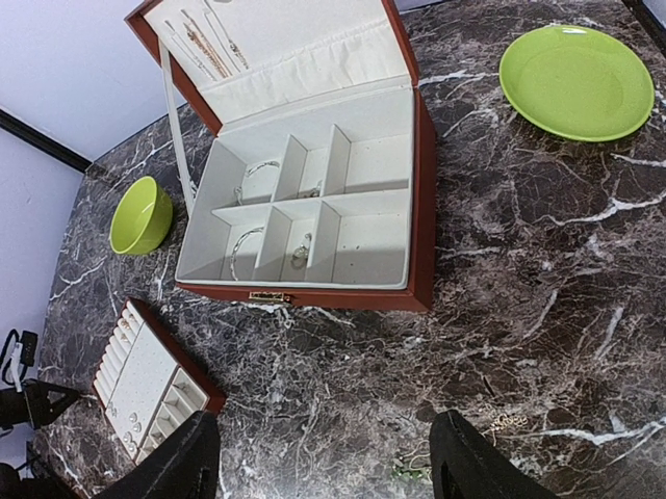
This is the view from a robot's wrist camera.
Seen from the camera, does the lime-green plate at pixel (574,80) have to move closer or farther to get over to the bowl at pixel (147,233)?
farther

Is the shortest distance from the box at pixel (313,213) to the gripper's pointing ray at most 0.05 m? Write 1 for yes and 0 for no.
1

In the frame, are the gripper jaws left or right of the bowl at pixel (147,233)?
right

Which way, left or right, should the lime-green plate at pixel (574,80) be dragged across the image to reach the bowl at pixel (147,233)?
left

